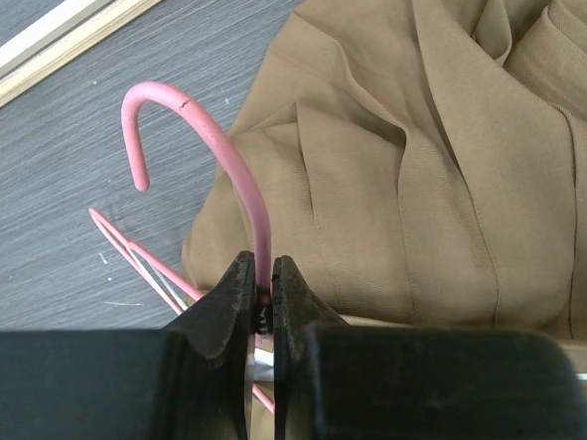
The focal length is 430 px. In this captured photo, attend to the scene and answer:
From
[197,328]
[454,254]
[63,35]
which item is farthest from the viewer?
[63,35]

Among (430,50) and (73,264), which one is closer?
(430,50)

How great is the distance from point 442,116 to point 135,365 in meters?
0.243

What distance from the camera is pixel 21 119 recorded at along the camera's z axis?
0.361 metres

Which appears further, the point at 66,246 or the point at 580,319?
the point at 66,246

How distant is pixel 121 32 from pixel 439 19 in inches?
9.49

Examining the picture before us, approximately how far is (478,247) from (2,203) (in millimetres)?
384

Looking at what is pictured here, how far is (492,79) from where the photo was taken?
24.1cm

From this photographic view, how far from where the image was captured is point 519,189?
230 mm

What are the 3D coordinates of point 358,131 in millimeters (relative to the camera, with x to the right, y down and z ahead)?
(38, -53, 260)

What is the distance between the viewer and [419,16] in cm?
25.8

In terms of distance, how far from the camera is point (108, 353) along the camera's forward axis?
39 millimetres

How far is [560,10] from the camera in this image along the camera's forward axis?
0.240 m

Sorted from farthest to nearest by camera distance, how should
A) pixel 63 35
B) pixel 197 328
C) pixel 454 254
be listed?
pixel 63 35 > pixel 454 254 > pixel 197 328

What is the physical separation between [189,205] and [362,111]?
0.144 metres

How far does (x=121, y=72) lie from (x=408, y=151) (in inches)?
9.30

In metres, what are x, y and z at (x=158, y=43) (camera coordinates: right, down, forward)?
(-0.106, -0.138, 0.328)

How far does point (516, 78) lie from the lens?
24.3 centimetres

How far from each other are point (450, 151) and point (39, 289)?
1.123 ft

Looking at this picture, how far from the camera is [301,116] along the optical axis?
0.269 m

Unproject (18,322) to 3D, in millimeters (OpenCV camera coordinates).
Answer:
(-243, 90, 363)

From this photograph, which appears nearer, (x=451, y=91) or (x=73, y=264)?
(x=451, y=91)

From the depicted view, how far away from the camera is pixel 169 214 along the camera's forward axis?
12.86 inches
